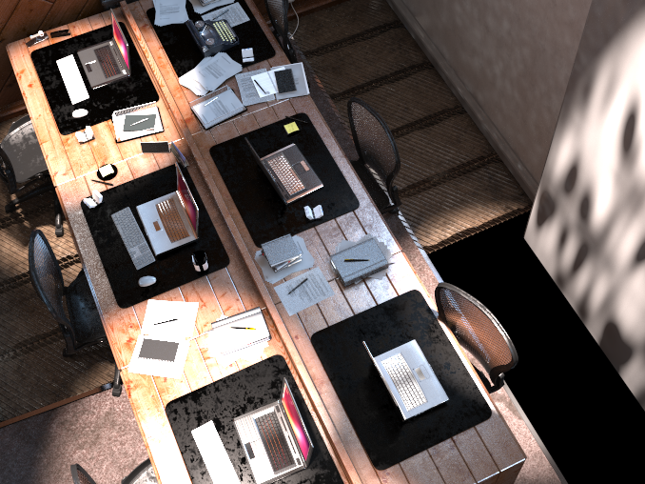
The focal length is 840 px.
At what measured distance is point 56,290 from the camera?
4.92 metres

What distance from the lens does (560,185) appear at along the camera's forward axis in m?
4.89

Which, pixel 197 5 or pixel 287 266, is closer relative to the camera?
pixel 287 266

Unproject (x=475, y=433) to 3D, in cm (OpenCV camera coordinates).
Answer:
(79, 98, 435)

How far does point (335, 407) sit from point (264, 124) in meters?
1.99

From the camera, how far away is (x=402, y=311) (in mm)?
4729

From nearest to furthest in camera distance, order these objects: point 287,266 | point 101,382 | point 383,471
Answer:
point 383,471, point 287,266, point 101,382

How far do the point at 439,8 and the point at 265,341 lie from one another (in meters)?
3.07

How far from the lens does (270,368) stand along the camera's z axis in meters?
4.59

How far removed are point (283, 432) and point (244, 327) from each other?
24.7 inches

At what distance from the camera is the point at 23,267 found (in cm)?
588

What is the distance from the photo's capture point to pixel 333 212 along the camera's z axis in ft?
16.7

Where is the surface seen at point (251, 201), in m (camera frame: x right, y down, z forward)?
(-0.43, -0.25, 5.17)

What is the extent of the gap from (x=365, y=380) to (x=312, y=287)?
0.65 m

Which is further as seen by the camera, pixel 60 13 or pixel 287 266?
pixel 60 13

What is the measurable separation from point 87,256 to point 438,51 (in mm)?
3218

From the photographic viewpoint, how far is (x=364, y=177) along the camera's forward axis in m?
5.59

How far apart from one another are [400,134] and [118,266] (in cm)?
245

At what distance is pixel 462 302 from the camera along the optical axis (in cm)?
448

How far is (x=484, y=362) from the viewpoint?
4672mm

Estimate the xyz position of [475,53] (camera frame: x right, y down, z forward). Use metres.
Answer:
(1.10, -1.35, 6.04)

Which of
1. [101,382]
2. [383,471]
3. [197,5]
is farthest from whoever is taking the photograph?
[197,5]

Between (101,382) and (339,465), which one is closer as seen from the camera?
(339,465)
